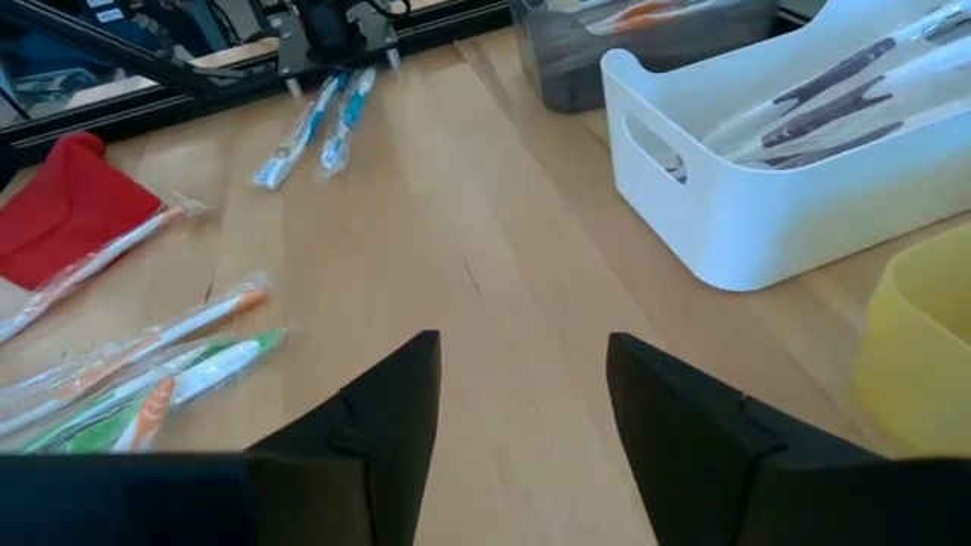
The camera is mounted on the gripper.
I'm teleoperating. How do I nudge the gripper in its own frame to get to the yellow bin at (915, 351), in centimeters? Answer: 13.1 centimetres right, 2.5 centimetres down and 4.5 centimetres forward
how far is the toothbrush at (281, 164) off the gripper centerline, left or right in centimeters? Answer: 17.3 centimetres left
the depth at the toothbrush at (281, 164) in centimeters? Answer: 39.5 centimetres
